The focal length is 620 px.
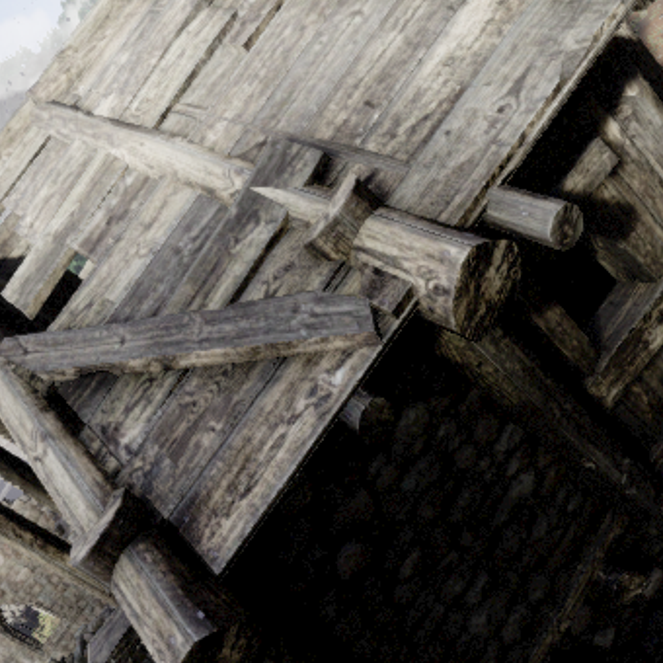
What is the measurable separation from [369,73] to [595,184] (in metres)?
1.84

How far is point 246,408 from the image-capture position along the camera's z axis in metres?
3.87

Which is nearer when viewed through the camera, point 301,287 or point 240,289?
point 301,287

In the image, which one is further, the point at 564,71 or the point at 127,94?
the point at 127,94

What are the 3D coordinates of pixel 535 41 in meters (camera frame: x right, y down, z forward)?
(1.24, -1.74, 4.15)

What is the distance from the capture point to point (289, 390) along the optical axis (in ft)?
12.4

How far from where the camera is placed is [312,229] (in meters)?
4.17

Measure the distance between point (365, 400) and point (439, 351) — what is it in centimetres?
104

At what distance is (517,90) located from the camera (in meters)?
4.01

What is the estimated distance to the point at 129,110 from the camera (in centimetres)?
650

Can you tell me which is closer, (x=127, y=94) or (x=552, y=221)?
(x=552, y=221)

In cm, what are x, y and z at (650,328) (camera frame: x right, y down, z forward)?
(249, 1, 501)

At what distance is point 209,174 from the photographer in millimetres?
5178

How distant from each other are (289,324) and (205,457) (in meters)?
0.98

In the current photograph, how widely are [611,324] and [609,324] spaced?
0.02 m

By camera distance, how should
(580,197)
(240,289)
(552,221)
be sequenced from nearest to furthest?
(552,221)
(240,289)
(580,197)

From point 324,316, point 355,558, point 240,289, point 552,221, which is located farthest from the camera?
point 240,289

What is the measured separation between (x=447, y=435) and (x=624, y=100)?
9.02ft

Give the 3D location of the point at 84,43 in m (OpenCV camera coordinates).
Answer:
(-2.92, -3.31, 7.75)

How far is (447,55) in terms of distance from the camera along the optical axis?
15.0ft

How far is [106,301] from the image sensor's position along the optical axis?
5251 millimetres

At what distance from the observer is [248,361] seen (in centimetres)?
405

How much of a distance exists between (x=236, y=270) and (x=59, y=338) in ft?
5.66
